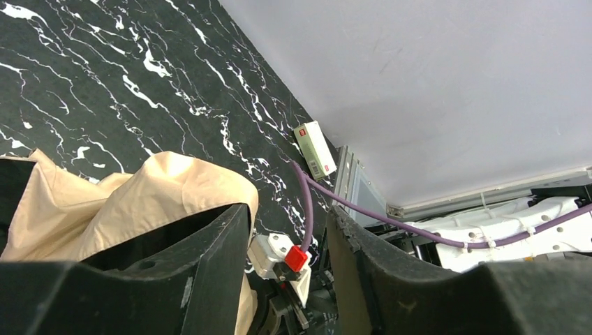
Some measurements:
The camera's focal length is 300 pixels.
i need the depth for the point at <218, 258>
8.5 cm.
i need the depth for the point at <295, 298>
31.7 cm.
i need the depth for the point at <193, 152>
41.3 cm.
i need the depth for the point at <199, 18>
50.3 cm.
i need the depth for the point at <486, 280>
3.3 cm.
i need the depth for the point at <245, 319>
34.0 cm.
